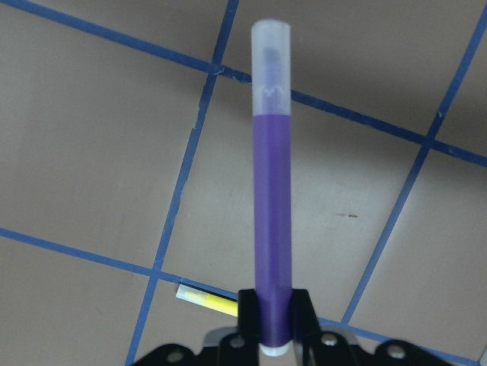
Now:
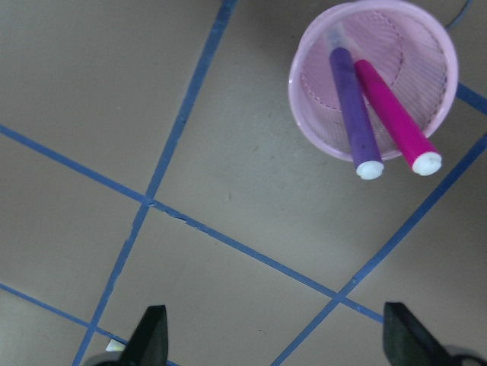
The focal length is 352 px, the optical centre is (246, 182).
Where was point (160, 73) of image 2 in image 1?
out of view
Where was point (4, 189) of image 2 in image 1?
out of view
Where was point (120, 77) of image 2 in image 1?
out of view
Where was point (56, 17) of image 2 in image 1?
out of view
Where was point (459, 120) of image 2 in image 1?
out of view
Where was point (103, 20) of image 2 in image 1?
out of view
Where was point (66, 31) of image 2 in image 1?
out of view
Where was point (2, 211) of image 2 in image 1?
out of view
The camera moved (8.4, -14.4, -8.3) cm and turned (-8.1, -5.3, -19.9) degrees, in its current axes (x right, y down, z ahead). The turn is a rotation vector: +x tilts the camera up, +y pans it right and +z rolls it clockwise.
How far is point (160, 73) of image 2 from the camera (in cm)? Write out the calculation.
In image 1: out of view, so can't triangulate
Depth ≈ 37.3 cm
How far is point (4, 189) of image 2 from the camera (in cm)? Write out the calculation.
In image 1: out of view, so can't triangulate
Depth ≈ 47.4 cm
